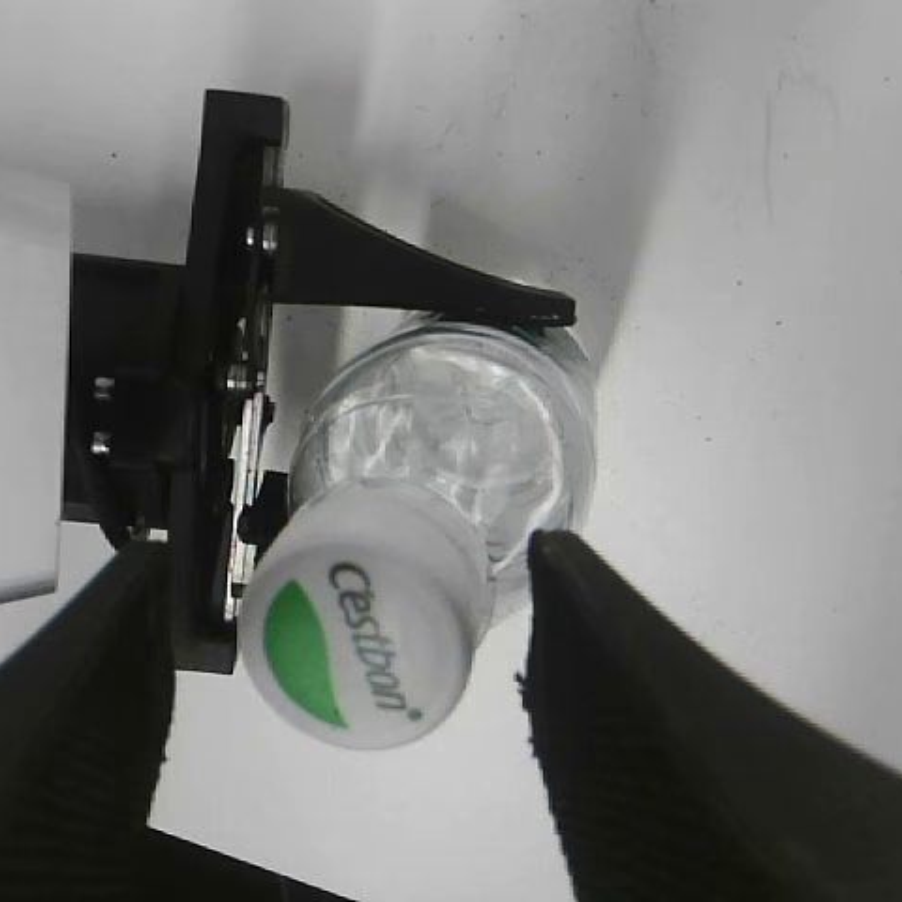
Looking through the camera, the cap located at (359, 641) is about 12 cm away.
